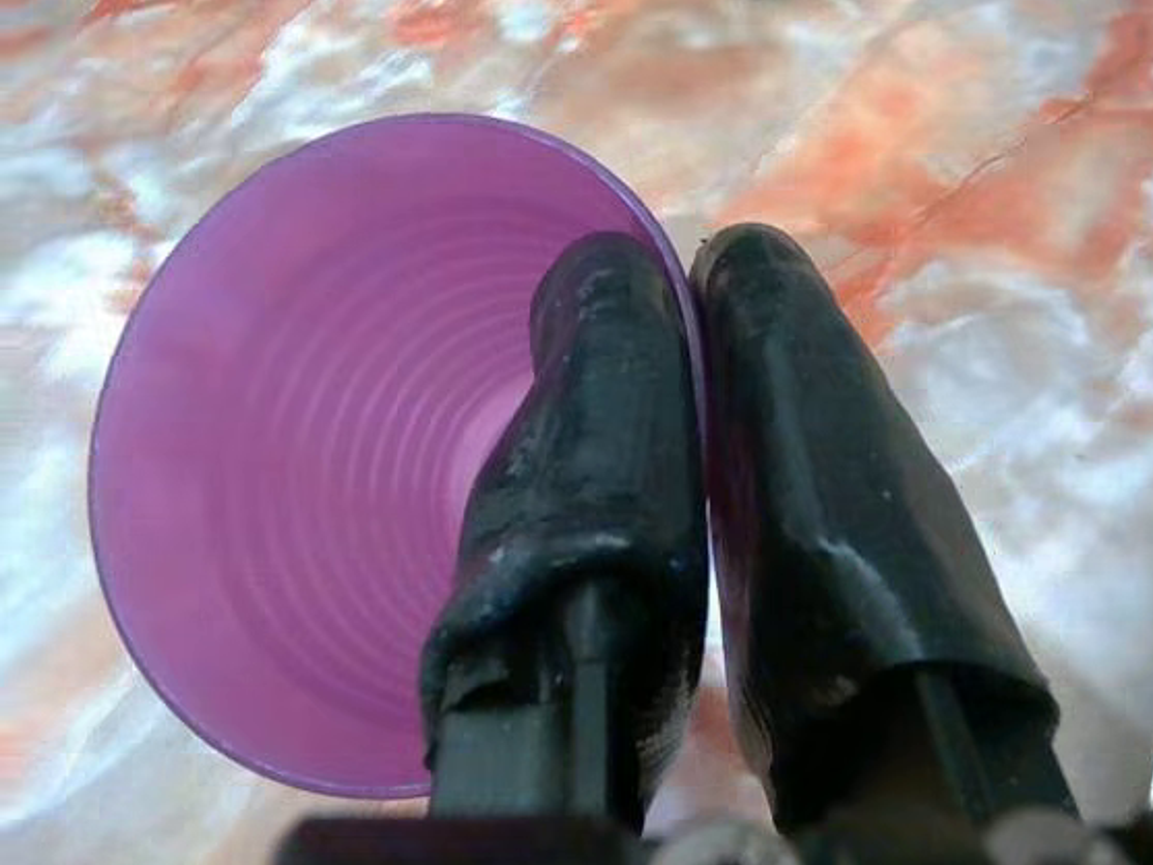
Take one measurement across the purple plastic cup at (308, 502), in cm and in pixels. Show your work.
Physical size: about 7.9 cm
Opposite edges: (180, 717), (532, 132)
Size in pixels = sqrt((532 - 180)^2 + (717 - 132)^2) = 683 px
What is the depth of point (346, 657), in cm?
11.5
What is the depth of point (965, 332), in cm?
28.7
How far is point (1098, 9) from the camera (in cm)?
39.9
